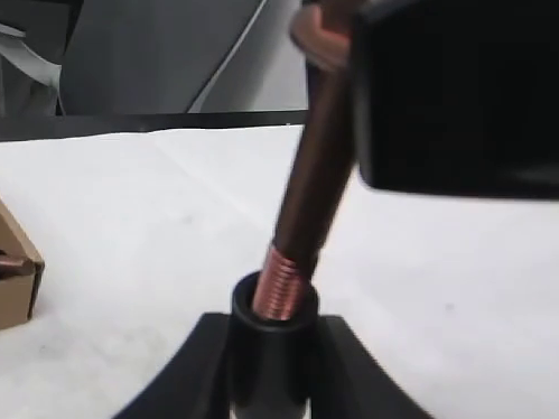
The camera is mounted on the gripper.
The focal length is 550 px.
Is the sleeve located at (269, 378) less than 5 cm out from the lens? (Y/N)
N

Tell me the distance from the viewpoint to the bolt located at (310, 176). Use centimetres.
~8.5 cm

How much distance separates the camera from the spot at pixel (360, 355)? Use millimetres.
~97 mm

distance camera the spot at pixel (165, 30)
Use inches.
~36.5 in

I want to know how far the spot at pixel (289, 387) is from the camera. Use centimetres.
~11.0 cm

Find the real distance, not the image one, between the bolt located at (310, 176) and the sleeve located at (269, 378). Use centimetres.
~4.5 cm

